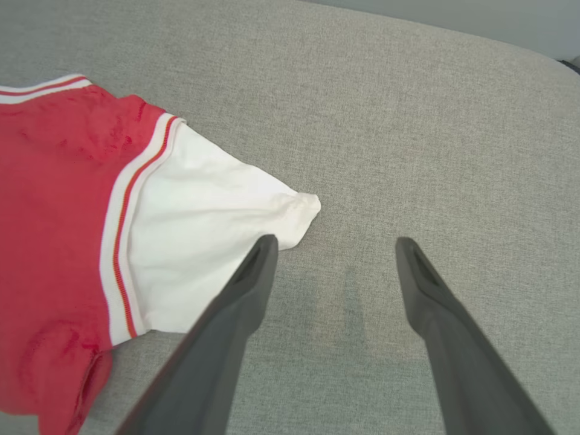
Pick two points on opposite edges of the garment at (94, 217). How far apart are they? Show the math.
Actual size ≈ 20.9 cm
Edges: (11, 412), (144, 100)
Size in pixels = √((144 - 11)² + (412 - 100)²) = 339 px
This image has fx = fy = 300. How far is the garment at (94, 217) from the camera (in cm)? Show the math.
Distance = focal length × actual size / size in pixels = 300 × 20.9 / 339 = 18.5 cm
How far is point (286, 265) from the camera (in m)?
0.203
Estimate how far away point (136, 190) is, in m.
0.194
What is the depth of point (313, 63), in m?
0.245
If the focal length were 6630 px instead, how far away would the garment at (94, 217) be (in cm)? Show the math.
Distance = focal length × actual size / size in pixels = 6630 × 20.9 / 339 = 408.8 cm
